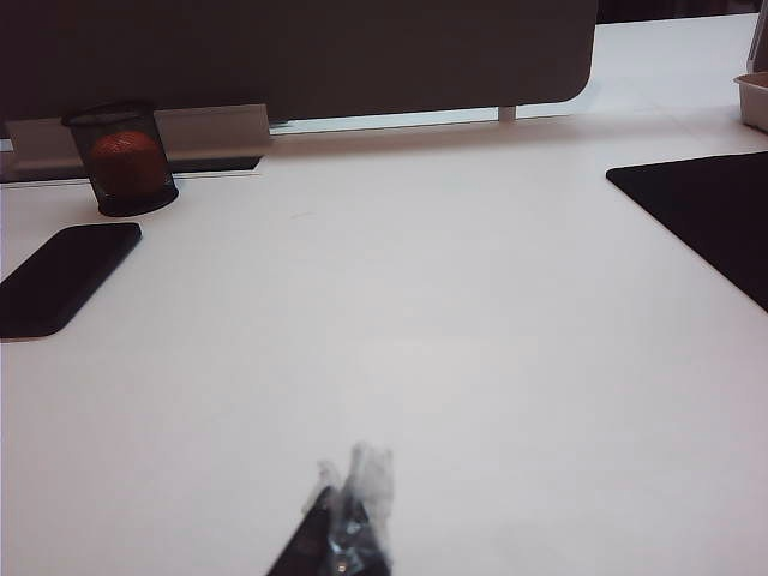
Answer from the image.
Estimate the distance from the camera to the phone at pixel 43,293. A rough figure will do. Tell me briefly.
43 centimeters.

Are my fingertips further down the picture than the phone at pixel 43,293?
Yes.

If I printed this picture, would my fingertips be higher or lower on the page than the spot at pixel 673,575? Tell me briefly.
In the picture, the fingertips appear higher than the spot at pixel 673,575.

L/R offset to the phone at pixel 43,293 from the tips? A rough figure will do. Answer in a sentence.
That's 27 centimeters to the left.

